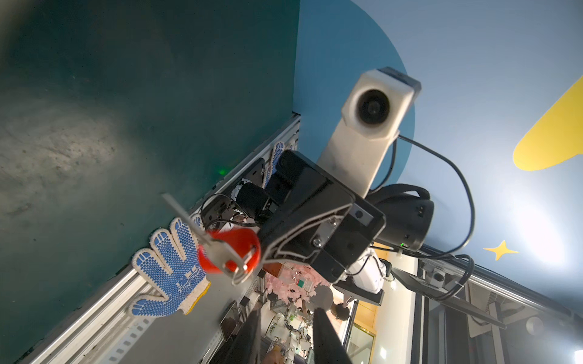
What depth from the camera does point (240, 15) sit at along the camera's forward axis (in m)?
0.283

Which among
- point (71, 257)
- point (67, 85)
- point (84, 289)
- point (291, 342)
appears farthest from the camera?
point (291, 342)

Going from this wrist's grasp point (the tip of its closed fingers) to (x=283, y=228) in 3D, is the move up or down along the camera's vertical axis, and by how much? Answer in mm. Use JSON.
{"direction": "up", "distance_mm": 35}

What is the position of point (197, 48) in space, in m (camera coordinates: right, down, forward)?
(-0.107, -0.171, 0.245)

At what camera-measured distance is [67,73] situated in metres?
0.158

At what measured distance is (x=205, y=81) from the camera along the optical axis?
270 mm

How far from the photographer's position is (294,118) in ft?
1.887

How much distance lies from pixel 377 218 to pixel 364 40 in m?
0.441

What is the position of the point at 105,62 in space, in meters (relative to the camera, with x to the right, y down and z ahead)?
(-0.154, -0.111, 0.174)

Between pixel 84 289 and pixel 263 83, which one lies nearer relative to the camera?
pixel 84 289

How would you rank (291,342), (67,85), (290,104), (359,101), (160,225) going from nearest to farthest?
(359,101) < (67,85) < (160,225) < (290,104) < (291,342)

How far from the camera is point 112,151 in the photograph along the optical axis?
20.4 centimetres

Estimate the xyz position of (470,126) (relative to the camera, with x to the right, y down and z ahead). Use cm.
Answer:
(40.4, -15.5, 45.1)

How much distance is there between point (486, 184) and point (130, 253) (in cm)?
74.2

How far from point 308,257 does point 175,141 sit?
0.222 metres

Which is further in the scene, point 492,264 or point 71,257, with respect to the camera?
point 492,264

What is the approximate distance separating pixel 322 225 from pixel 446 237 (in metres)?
0.688

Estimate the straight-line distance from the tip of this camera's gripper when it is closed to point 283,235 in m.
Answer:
0.047

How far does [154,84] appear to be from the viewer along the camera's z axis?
8.50 inches

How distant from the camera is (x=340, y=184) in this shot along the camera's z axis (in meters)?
0.162

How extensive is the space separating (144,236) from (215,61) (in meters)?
0.240

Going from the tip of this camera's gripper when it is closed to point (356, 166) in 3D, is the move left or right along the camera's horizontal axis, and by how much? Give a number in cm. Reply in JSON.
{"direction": "right", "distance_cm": 5.4}

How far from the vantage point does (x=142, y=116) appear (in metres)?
0.217

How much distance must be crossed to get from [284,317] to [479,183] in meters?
0.896

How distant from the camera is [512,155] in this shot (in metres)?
0.448

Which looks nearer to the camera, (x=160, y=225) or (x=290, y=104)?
(x=160, y=225)

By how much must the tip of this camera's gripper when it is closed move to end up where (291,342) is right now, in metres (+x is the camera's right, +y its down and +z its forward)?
(0.026, 0.587, 0.897)
